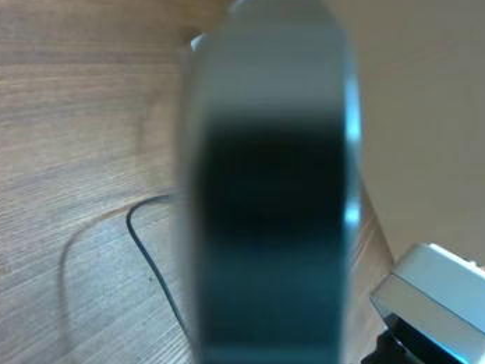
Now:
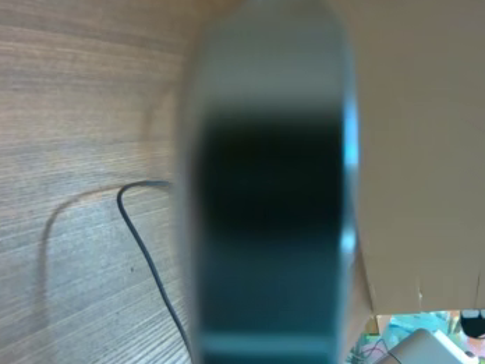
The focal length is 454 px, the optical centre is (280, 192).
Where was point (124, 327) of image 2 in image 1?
[153, 335]
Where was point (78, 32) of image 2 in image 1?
[56, 60]
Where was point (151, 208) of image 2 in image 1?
[159, 217]
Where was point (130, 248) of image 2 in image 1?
[145, 259]
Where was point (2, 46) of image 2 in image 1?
out of view
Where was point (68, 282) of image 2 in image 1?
[91, 301]
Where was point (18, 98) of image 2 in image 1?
[9, 133]
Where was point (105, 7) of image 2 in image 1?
[78, 31]
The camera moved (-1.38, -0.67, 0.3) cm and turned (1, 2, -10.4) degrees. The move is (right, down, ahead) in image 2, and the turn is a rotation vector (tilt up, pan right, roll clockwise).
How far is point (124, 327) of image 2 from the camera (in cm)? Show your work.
Match in image 1: (153, 335)
Lens distortion: small
Corrected for the turn = (153, 335) rotated by (-1, -2, 10.4) degrees = (110, 318)
Shift in x = 110 − 124 = -14 px
Pixels from centre = 110 − 280 = -170 px
Depth = (focal length × move right − pixels from centre × move ahead) ÷ shift = (454 × (-1.38) − (-170) × 0.3) ÷ (-14) = (-626.52 − (-51)) ÷ (-14) = -575.52 ÷ (-14) = 41.1 cm
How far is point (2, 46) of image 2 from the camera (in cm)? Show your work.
Match in image 1: out of view, so can't triangulate
Depth by eye ≈ 34.4 cm
